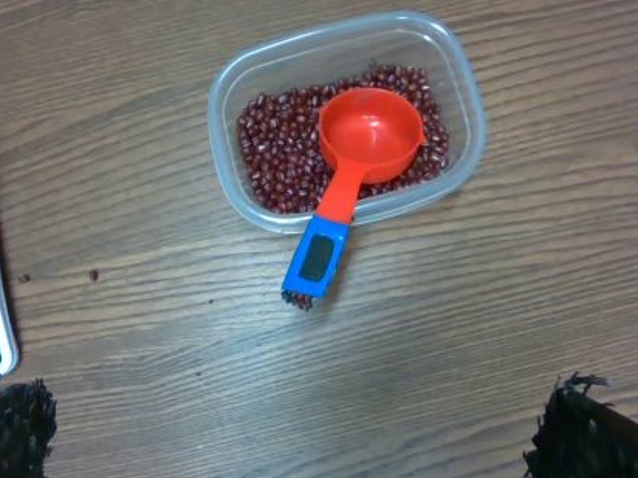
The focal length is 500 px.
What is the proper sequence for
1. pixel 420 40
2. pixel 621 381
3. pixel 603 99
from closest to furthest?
pixel 420 40 < pixel 621 381 < pixel 603 99

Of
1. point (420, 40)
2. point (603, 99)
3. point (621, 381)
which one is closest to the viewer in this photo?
point (420, 40)

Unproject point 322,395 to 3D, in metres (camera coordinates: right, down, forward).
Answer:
(0.002, 0.107, 0.348)

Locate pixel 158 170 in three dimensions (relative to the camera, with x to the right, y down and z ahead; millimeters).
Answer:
(-119, -51, 369)

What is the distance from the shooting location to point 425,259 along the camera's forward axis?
1.176ft

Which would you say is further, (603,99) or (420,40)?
(603,99)

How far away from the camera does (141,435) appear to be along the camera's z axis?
347 mm

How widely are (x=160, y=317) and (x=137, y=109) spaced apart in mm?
158

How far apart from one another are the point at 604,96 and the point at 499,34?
0.291 ft

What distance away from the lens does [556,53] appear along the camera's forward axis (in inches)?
14.79

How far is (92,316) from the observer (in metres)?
0.357

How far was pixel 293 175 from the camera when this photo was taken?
333mm

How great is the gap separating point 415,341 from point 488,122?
6.55 inches

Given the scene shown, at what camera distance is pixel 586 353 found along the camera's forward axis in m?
0.349

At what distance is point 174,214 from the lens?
1.197ft

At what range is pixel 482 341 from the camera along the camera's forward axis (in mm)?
351

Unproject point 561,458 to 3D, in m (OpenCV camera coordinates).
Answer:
(0.044, 0.040, 0.093)

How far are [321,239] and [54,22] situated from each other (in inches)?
11.53

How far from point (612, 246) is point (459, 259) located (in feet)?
0.352

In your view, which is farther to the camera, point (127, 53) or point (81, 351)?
point (127, 53)

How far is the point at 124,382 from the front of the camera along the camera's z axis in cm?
35.1

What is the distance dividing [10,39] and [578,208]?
45.0cm

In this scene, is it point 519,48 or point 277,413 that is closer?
point 277,413
